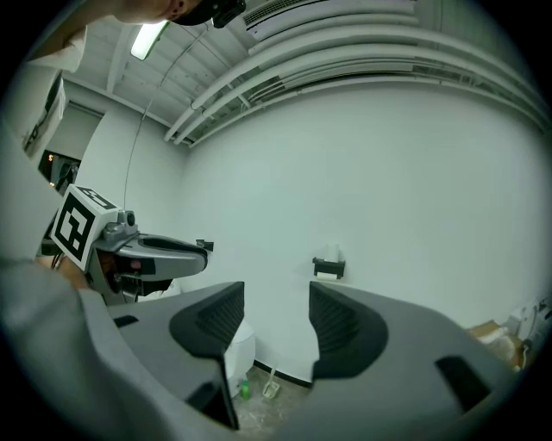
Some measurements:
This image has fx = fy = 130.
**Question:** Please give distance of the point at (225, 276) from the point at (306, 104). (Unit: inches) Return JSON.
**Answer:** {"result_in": 64.6}

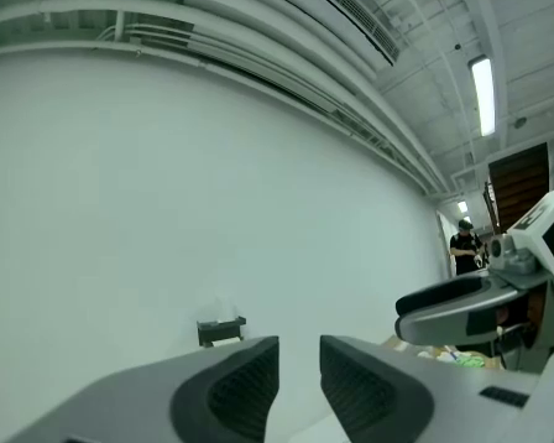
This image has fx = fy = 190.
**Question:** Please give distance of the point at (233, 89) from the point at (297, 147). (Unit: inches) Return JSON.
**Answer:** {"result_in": 22.1}

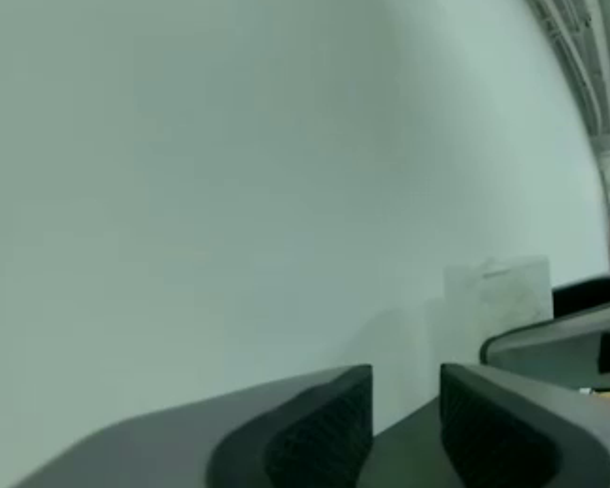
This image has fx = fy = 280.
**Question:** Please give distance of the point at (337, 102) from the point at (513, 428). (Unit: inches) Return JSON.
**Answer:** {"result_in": 7.4}

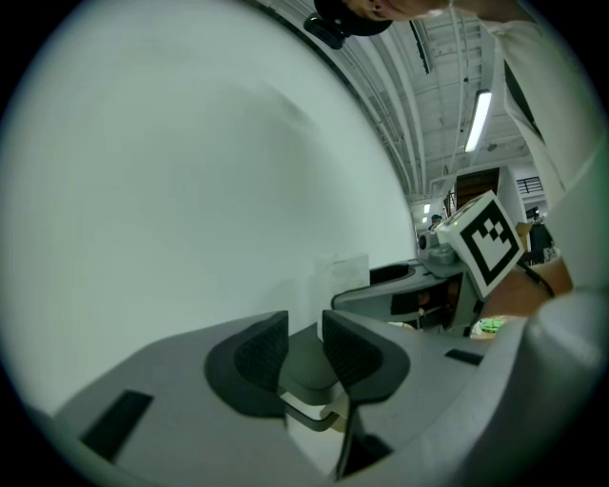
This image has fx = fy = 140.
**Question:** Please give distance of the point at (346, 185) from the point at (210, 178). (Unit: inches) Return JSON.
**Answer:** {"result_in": 13.7}

